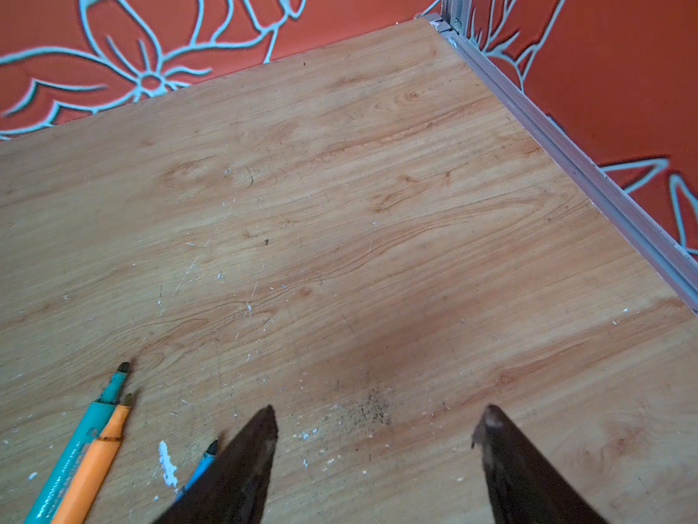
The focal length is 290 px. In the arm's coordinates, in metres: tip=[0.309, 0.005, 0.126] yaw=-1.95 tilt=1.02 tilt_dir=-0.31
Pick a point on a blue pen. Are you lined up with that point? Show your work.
Blue pen: pixel (101, 408)
Where the gripper would land if it went straight down: (395, 433)
Error right in the picture ≈ -0.198 m
Error up in the picture ≈ 0.015 m
Picture right, in the arm's axes = (cos(yaw), sin(yaw)) = (cos(-1.95), sin(-1.95)) = (-0.370, -0.929)
Picture up, in the arm's axes = (-sin(yaw), cos(yaw)) = (0.929, -0.370)
Move = error right × picture right + error up × picture up = -0.198 × (-0.370, -0.929) + 0.015 × (0.929, -0.370) = (0.087, 0.178) m
New position = tip + move = (0.309, 0.005) + (0.087, 0.178) = (0.396, 0.183) m
Distance to move = √(0.087² + 0.178²) = 0.198 m
Lined up (within 0.02 m)? 0.198 ≥ 0.02, so no
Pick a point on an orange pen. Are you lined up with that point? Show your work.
Orange pen: pixel (90, 475)
Where the gripper would land if it went straight down: (395, 433)
Error right in the picture ≈ -0.190 m
Error up in the picture ≈ -0.021 m
Picture right, in the arm's axes = (cos(yaw), sin(yaw)) = (cos(-1.95), sin(-1.95)) = (-0.370, -0.929)
Picture up, in the arm's axes = (-sin(yaw), cos(yaw)) = (0.929, -0.370)
Move = error right × picture right + error up × picture up = -0.190 × (-0.370, -0.929) + (-0.021) × (0.929, -0.370) = (0.051, 0.184) m
New position = tip + move = (0.309, 0.005) + (0.051, 0.184) = (0.360, 0.189) m
Distance to move = √(0.051² + 0.184²) = 0.191 m
Lined up (within 0.02 m)? 0.191 ≥ 0.02, so no
